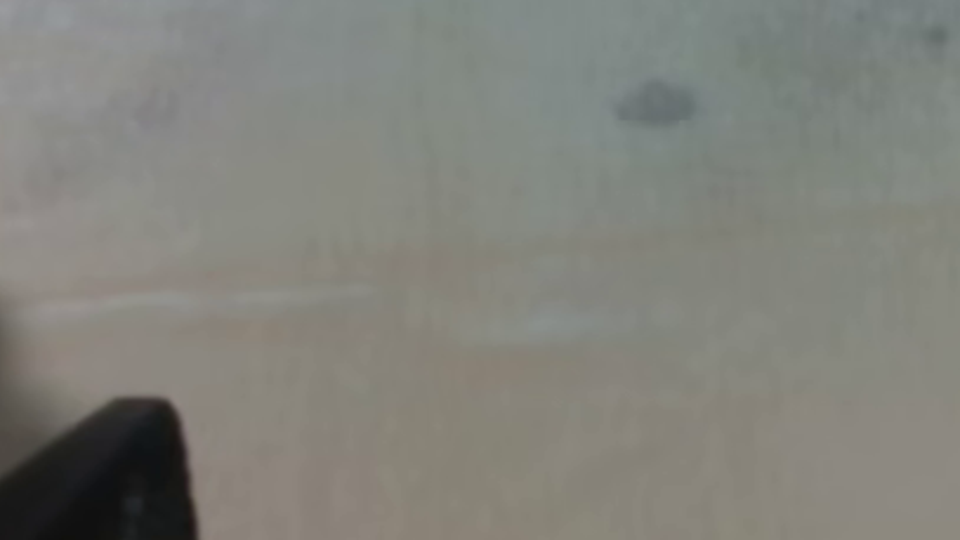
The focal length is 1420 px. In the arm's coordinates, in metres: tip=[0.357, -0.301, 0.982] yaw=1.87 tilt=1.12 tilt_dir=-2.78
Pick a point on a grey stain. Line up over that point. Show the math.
Grey stain: pixel (654, 104)
Where the gripper would land: below the image
Offset right in the image ≈ -0.039 m
Offset up in the image ≈ 0.247 m
Image right, in the arm's axes = (cos(yaw), sin(yaw)) = (cos(1.87), sin(1.87)) = (-0.295, 0.956)
Image up, in the arm's axes = (-sin(yaw), cos(yaw)) = (-0.956, -0.295)
Move = offset right × image right + offset up × image up = -0.039 × (-0.295, 0.956) + 0.247 × (-0.956, -0.295) = (-0.225, -0.110) m
Goal = tip + move = (0.357, -0.301) + (-0.225, -0.110) = (0.132, -0.411) m
Length of the move = √((-0.225)² + (-0.110)²) = 0.250 m
Lined up already (within 0.02 m)? 0.250 ≥ 0.02, so no
